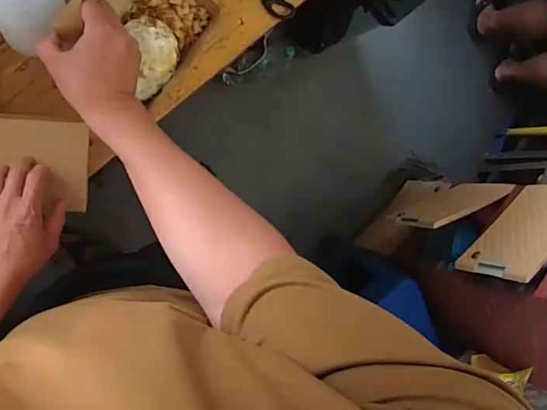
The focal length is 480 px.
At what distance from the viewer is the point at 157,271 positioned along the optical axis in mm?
612

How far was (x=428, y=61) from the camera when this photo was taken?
1800mm

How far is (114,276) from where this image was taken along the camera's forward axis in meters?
0.609

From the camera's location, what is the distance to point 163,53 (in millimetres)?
591

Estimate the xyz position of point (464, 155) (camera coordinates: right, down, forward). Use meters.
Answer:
(0.799, -0.167, 1.866)

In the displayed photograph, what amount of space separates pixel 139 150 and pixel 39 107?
22.1 centimetres

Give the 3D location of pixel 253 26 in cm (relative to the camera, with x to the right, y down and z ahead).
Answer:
(-2.2, -25.9, 67.5)

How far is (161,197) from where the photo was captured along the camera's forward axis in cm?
43.3

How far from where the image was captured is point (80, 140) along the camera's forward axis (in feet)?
1.787

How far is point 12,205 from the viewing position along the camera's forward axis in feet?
1.485

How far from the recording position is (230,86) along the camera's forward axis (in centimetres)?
139.5

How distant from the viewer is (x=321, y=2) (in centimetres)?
99.2

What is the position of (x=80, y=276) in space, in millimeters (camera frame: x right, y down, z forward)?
(-249, 100, 598)
